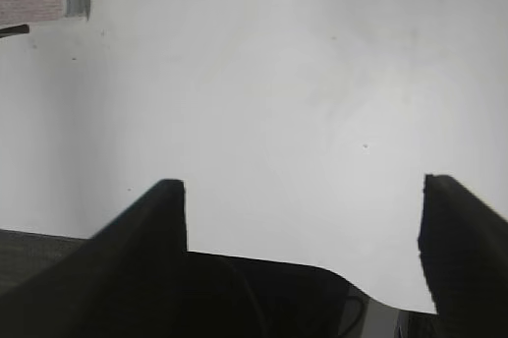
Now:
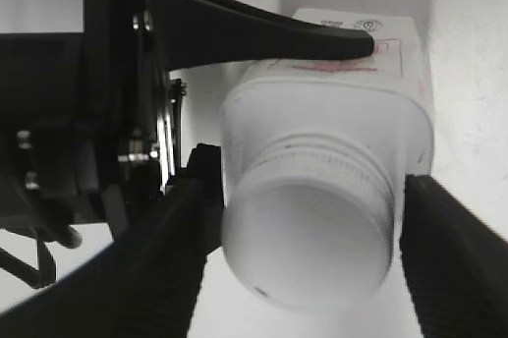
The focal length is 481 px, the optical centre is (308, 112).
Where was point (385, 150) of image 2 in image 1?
out of view
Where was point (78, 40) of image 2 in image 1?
out of view
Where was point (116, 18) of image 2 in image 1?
out of view
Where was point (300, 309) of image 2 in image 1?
out of view
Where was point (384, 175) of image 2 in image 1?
out of view
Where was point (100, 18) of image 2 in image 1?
out of view
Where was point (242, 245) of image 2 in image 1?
out of view
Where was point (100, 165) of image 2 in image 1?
out of view
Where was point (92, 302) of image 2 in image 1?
on the gripper
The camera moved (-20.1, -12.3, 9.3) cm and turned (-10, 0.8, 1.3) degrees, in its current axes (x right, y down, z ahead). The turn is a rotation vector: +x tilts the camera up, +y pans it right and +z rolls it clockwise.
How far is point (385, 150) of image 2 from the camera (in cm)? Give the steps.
In image 1: out of view, so can't triangulate
Depth ≈ 11.8 cm
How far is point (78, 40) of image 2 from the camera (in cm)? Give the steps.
In image 1: out of view, so can't triangulate
Depth ≈ 14.7 cm
